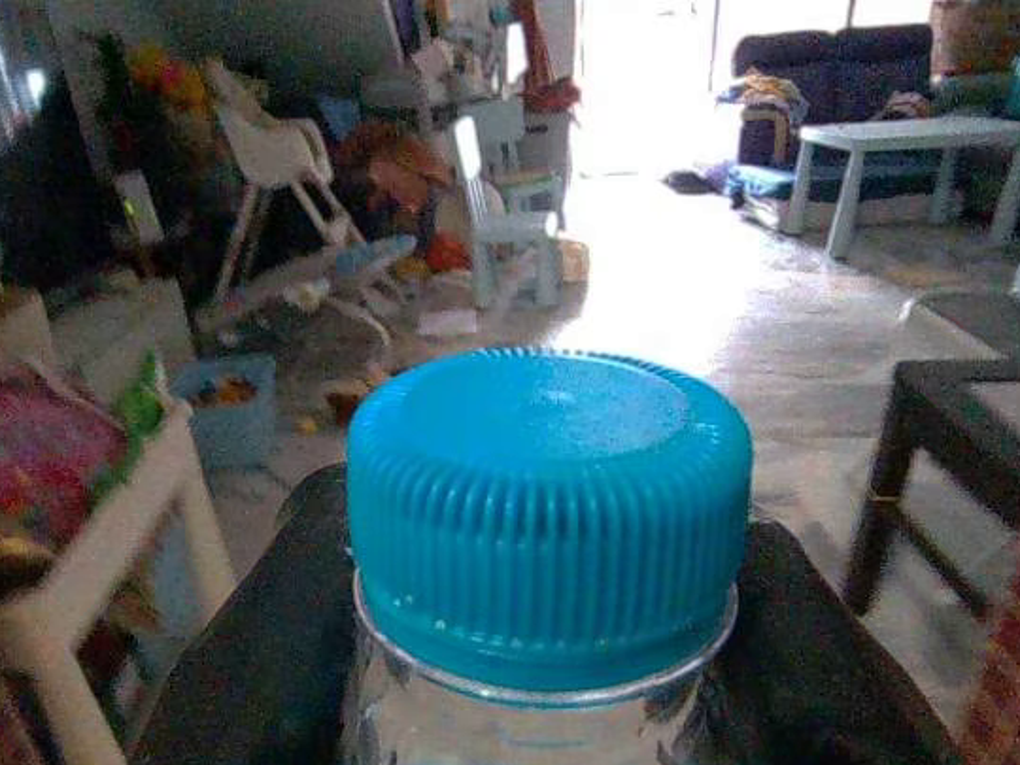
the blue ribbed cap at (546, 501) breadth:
33 mm
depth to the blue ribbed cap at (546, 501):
57 mm
